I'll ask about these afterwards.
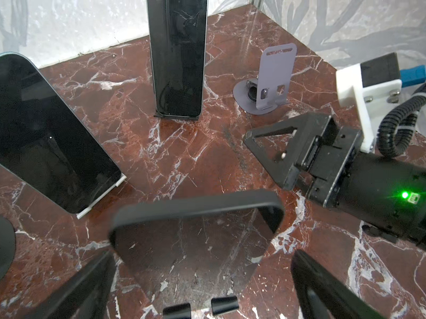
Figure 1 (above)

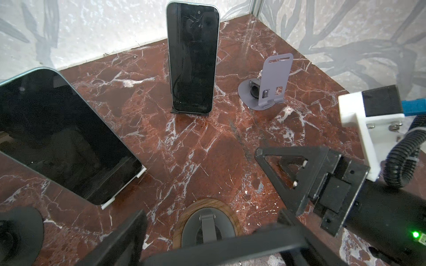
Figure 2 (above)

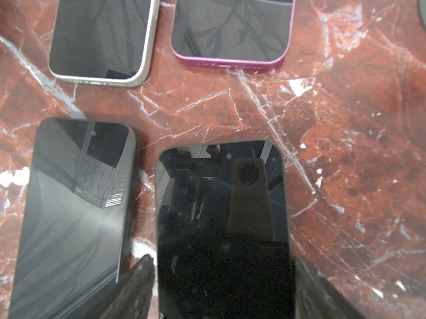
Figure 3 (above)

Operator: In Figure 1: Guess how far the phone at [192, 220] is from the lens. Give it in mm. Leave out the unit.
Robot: 69
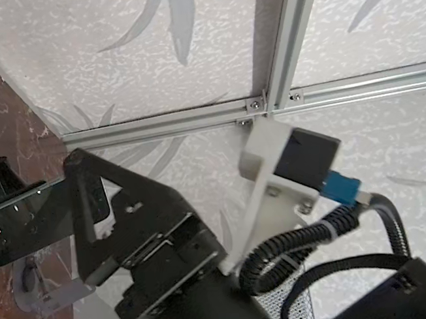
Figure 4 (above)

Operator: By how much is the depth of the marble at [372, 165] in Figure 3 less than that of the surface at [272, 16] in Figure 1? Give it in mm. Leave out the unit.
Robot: 439
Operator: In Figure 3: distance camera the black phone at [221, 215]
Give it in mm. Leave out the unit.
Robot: 95
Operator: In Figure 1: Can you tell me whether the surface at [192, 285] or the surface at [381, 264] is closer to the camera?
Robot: surface at [192, 285]
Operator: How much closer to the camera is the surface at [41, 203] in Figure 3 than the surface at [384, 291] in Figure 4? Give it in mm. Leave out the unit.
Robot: 117
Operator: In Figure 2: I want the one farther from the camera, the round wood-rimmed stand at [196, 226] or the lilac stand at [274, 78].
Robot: lilac stand
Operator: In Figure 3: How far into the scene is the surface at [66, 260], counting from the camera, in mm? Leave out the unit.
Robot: 111
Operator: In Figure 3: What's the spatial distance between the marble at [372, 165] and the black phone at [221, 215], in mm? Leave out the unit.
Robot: 85
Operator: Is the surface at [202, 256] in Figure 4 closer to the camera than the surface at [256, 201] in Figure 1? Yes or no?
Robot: no
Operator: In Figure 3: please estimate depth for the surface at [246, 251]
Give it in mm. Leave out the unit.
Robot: 92
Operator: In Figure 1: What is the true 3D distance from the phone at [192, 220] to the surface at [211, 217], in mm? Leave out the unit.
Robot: 7
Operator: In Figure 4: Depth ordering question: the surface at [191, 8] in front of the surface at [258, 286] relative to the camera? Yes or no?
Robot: no
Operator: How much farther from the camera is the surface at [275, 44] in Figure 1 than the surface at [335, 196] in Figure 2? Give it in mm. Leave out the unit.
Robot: 295
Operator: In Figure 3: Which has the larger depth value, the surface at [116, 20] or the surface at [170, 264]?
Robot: surface at [116, 20]
